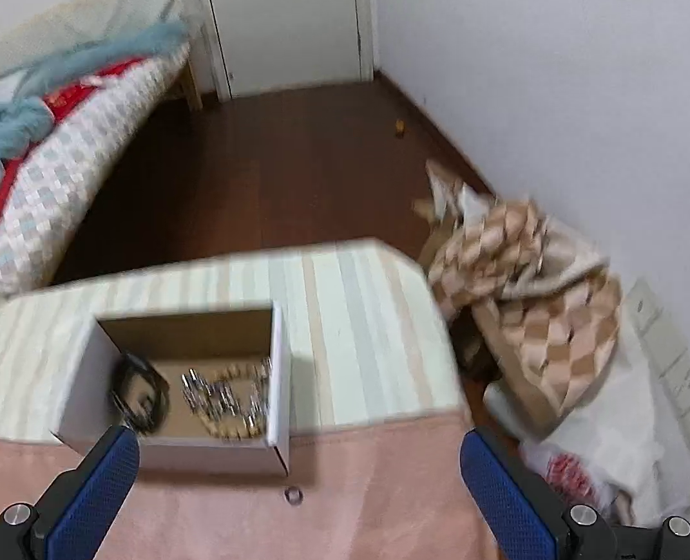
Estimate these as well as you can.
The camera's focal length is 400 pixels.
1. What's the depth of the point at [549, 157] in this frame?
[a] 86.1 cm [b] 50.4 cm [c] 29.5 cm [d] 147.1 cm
[a] 86.1 cm
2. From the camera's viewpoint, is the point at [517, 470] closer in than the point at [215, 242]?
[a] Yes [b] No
[a] Yes
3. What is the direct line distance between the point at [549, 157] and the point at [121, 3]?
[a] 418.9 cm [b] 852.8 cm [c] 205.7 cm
[c] 205.7 cm
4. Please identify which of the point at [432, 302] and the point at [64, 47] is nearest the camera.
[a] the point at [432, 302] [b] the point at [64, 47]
[a] the point at [432, 302]
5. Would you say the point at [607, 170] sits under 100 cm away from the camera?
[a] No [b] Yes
[b] Yes
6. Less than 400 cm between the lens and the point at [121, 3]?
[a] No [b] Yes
[b] Yes
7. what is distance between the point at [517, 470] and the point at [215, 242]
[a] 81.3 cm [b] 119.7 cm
[b] 119.7 cm
